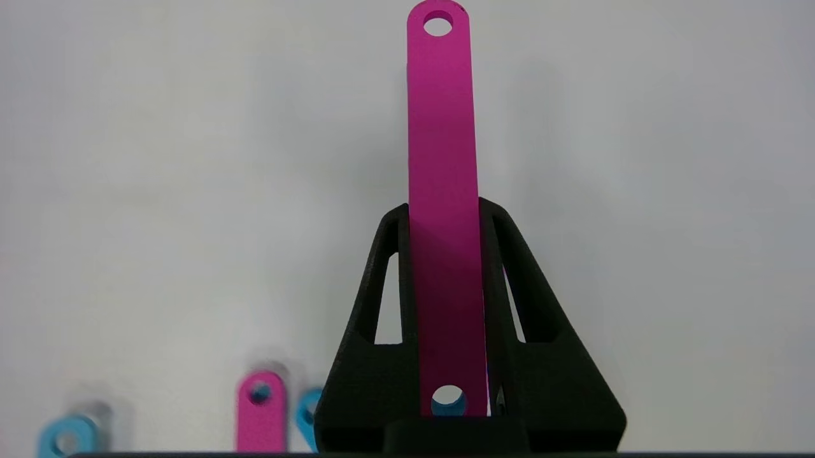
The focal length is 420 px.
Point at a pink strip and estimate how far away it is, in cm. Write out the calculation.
Location: (446, 234)
Edges: (409, 210), (478, 206)
Span in the image = sqrt((478 - 409)^2 + (210 - 206)^2) = 69 px
Real span: about 2.0 cm
Depth = focal length * real span / span in the image = 420 * 2.0 / 69 = 12.2 cm
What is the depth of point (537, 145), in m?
0.226
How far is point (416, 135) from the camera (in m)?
0.126
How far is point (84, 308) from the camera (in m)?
0.188
